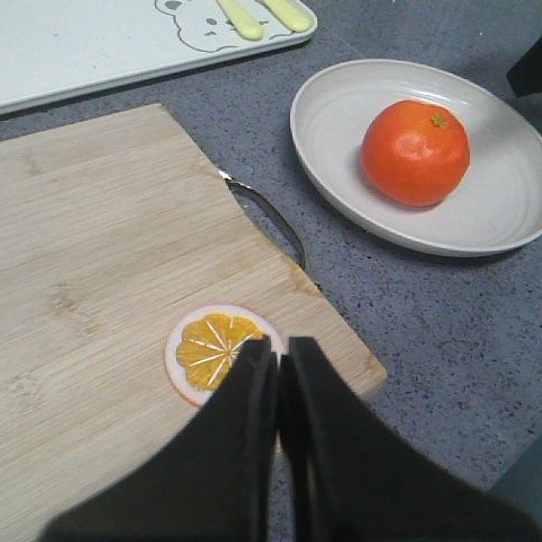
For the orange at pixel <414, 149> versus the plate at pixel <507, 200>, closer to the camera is the orange.
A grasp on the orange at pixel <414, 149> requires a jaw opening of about 7 cm.
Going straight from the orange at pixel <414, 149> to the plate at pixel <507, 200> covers 11 cm.
